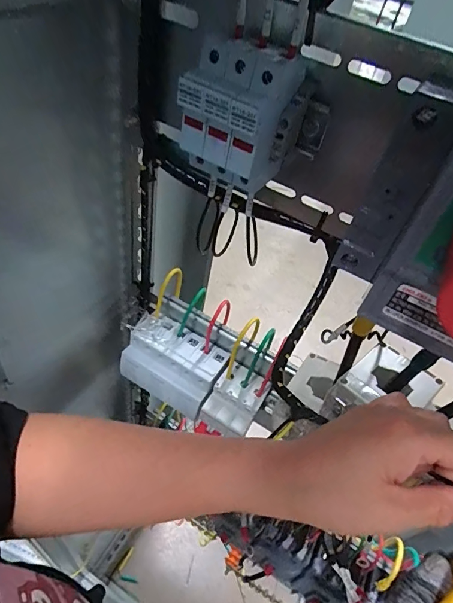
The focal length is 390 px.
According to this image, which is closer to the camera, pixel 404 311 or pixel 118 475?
pixel 404 311

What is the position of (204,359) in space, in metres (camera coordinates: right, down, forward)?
(-0.025, 0.066, 0.437)

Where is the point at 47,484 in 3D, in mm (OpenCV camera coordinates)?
(-121, 124, 263)

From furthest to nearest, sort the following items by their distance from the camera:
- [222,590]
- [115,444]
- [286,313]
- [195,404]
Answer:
1. [286,313]
2. [222,590]
3. [195,404]
4. [115,444]

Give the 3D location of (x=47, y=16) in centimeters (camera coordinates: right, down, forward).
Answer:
(-11.2, -17.8, 24.1)

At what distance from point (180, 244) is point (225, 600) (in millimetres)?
1070

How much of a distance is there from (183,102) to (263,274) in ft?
5.677

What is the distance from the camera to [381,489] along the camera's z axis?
0.219 metres

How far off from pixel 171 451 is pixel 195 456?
1.7 cm

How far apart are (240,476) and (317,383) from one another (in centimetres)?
15.7

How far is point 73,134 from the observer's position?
32.8 cm

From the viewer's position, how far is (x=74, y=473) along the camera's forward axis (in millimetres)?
262

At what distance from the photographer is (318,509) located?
0.224m

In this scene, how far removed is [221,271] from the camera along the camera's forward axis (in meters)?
1.857

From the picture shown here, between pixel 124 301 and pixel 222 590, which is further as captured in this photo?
pixel 222 590

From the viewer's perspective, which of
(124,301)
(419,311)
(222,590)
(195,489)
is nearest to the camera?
(419,311)

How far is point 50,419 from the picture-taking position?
0.950ft

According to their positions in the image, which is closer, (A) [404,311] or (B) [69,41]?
(A) [404,311]

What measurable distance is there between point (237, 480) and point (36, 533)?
0.499 feet

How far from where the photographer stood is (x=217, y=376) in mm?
427

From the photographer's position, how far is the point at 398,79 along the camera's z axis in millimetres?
224

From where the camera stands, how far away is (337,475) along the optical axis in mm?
224

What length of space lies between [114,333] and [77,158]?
0.255m
